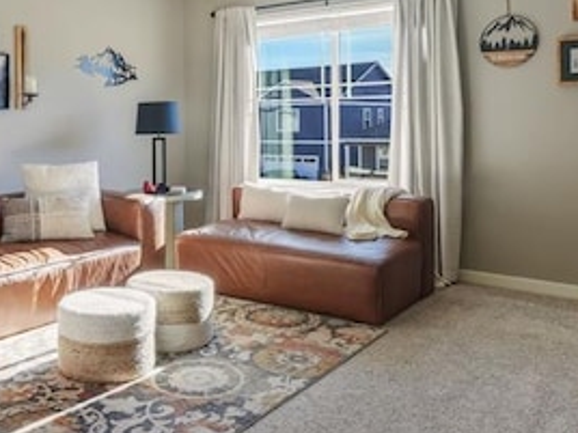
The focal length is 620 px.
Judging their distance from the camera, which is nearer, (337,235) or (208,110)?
(337,235)

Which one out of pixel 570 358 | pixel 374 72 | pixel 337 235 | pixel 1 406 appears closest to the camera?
pixel 1 406

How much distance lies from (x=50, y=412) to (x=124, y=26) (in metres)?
3.73

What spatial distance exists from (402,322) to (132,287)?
5.46ft

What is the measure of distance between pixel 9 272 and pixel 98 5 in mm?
2706

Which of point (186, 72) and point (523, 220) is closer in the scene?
point (523, 220)

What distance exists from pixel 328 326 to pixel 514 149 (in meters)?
1.99

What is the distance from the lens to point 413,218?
14.5ft

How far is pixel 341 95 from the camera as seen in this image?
549 centimetres

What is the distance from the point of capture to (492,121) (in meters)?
4.82

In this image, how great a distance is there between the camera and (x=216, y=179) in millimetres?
5907

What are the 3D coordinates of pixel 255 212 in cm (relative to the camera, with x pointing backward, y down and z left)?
(-492, -5, 29)

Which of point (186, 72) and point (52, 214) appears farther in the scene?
point (186, 72)

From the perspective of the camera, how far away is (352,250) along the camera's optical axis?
4.05m

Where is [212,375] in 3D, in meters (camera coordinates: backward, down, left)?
(-3.12, 0.75, 0.39)

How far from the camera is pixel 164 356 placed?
130 inches

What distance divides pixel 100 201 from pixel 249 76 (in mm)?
1993

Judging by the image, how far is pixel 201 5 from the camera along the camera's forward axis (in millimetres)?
5898

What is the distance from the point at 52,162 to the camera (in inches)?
190

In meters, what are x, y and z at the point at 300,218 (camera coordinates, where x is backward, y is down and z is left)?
(-4.63, 0.00, -0.06)

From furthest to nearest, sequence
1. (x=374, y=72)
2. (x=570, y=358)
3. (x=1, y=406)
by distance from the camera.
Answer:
(x=374, y=72), (x=570, y=358), (x=1, y=406)

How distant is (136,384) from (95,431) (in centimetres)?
46

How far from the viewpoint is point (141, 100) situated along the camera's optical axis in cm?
562
